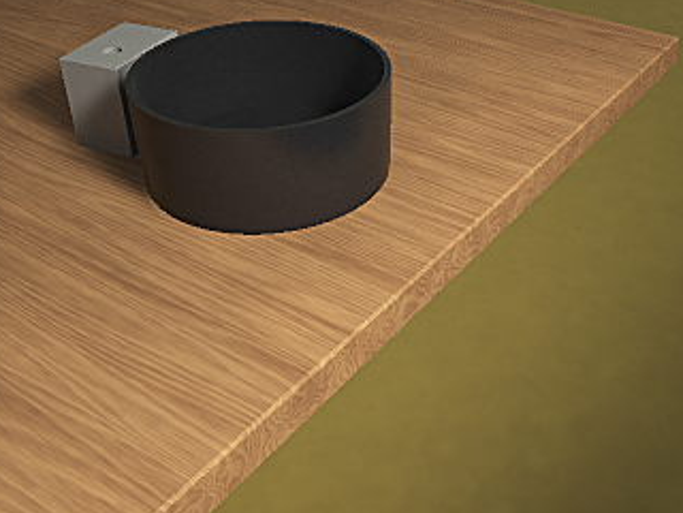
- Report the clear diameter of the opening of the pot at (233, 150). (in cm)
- 17 centimetres
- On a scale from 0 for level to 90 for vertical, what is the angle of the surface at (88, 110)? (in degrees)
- 90 degrees
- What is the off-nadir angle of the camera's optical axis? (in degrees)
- 53 degrees
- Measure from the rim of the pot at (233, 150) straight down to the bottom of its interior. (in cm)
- 7 centimetres
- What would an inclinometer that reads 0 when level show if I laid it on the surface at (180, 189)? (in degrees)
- 88 degrees
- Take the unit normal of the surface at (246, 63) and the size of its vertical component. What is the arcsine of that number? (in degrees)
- 1 degree
